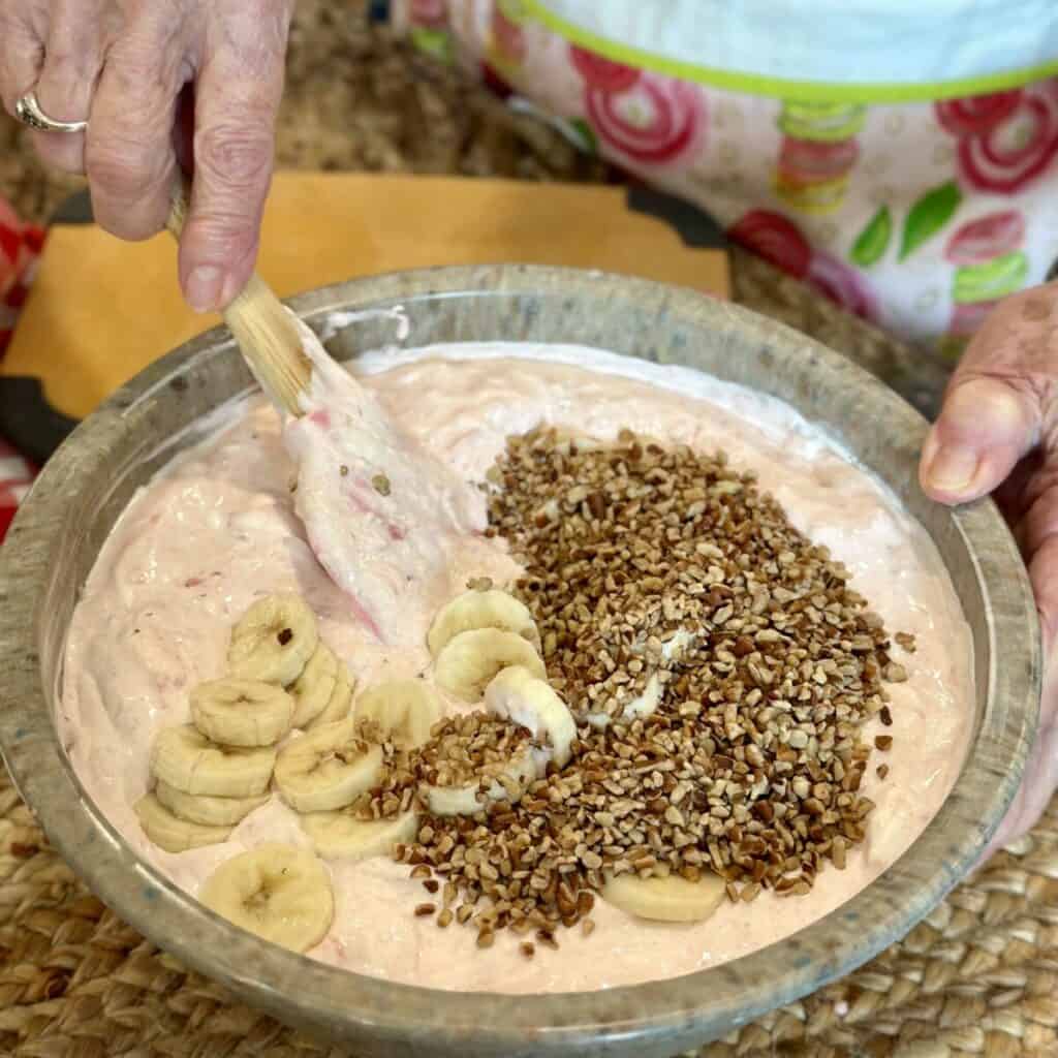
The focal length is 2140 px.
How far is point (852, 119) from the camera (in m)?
0.74
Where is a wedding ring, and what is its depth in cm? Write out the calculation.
Position in the image: (41, 119)
Opposite edges: (14, 104), (83, 131)
Size in pixels = √((83 - 14)² + (131 - 104)²) = 74 px
Real size ≈ 1.9 cm
Depth = focal length × real size / size in pixels = 2140 × 1.9 / 74 = 54.9 cm
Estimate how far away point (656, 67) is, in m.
0.75
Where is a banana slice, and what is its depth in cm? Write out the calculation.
Position in the image: (274, 895)
Opposite edges: (207, 878), (334, 911)
Size in pixels = √((334 - 207)² + (911 - 878)²) = 131 px
Real size ≈ 3.2 cm
Depth = focal length × real size / size in pixels = 2140 × 3.2 / 131 = 52.3 cm
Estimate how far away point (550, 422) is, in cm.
63.2
